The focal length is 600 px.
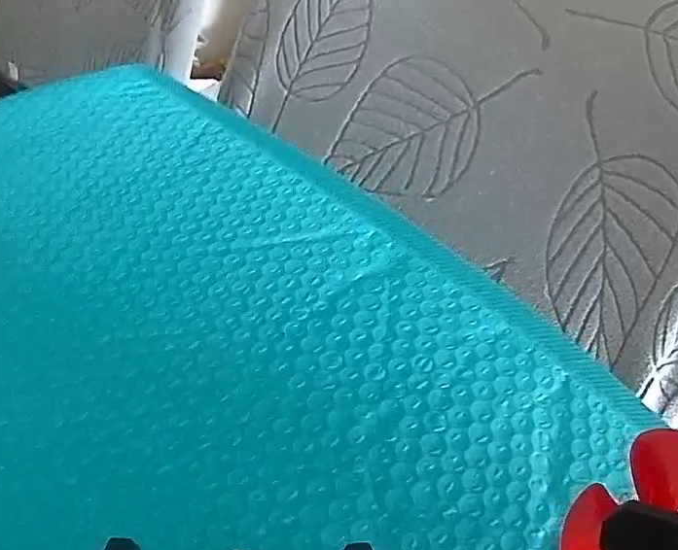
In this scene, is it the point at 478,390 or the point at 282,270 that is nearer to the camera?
the point at 478,390

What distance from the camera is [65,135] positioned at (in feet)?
0.87

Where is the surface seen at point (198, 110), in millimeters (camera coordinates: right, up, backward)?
(-69, 88, -297)

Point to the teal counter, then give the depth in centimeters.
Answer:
(81, 366), 17.4 centimeters

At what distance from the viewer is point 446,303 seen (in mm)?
225

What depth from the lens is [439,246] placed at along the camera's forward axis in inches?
9.70

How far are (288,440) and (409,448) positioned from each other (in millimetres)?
38

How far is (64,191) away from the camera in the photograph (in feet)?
0.78

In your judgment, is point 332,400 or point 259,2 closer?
point 332,400

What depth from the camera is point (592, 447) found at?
0.19m

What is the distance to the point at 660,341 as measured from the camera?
0.33 metres

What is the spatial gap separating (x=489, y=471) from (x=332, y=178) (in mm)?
149

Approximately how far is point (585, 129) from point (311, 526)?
0.30m

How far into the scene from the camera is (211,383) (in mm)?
181

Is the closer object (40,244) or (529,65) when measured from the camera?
(40,244)

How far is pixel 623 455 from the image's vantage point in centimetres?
18.8

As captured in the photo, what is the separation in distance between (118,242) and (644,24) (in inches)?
13.47

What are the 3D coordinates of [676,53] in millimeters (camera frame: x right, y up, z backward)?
(215, 148, -317)
